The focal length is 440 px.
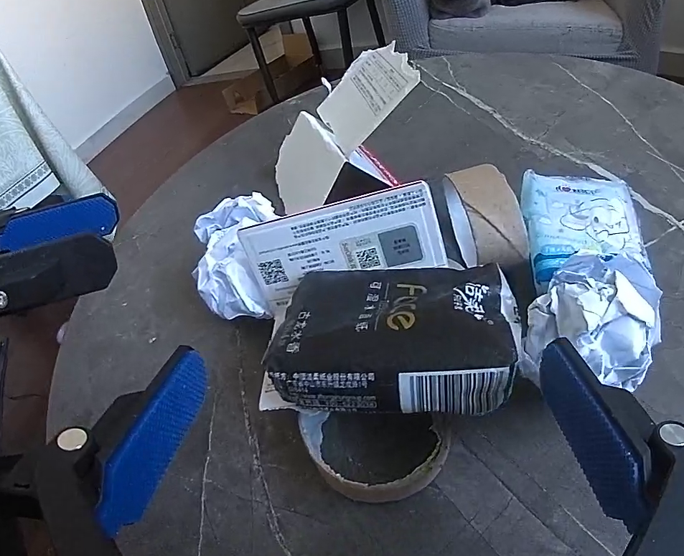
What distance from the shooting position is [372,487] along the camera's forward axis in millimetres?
125

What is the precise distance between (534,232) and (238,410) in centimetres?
13.9

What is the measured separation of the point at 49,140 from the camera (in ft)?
1.859

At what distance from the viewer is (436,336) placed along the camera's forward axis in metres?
0.118

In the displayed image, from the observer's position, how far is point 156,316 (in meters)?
0.219

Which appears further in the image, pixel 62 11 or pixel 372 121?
pixel 62 11

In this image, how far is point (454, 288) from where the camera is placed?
0.437ft

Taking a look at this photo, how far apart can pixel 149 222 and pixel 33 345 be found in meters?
1.080

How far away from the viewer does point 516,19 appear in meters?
0.821

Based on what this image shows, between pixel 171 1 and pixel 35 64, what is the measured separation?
87.7cm

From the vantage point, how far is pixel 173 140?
1692mm

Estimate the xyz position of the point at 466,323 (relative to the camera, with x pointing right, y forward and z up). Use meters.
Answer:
(0.034, 0.119, -0.013)

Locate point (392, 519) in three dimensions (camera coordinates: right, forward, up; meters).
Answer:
(0.015, 0.128, -0.080)

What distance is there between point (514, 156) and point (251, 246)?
0.163m

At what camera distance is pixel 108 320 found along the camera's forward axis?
0.740 feet

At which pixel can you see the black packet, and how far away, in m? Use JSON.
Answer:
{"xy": [395, 338], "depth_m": 0.120}

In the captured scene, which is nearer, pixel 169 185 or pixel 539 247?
pixel 539 247

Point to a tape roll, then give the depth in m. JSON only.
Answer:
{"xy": [377, 458], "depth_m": 0.144}

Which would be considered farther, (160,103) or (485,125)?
(160,103)
